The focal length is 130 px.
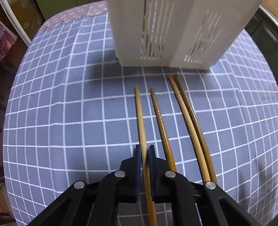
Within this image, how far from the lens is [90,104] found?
0.485ft

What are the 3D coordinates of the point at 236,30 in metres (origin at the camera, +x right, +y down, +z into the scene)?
(0.100, -0.087, 0.084)

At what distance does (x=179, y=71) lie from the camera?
16.4cm

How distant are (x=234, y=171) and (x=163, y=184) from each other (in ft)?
0.411

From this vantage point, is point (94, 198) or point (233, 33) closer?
point (94, 198)

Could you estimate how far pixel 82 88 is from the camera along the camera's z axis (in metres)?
0.154

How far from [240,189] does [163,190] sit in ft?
0.478

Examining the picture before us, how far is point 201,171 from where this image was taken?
12.4cm

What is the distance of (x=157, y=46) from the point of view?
126 mm

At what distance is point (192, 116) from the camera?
144 millimetres

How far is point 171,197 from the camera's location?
2.53 inches

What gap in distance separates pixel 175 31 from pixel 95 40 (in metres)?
0.140

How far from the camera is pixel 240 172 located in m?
0.121

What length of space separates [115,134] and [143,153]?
0.121ft

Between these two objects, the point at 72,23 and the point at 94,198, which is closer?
the point at 94,198

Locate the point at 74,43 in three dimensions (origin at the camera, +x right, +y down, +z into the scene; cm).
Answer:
(-11.4, -12.1, 18.2)

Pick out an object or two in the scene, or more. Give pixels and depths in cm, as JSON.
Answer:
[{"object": "white slotted plastic utensil holder", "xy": [174, 21], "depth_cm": 9.2}, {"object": "matt blue-and-white checked cloth tablecloth", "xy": [65, 110], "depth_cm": 14.5}]

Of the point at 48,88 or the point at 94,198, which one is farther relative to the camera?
the point at 48,88
